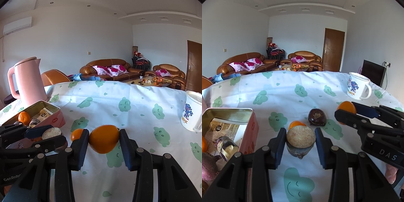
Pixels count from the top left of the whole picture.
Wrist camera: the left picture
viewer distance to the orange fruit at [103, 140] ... 4 in
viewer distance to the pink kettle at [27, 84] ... 12 in
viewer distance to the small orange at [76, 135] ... 7 in
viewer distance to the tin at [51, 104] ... 11 in
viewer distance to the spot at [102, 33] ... 108 in
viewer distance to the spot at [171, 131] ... 8 in
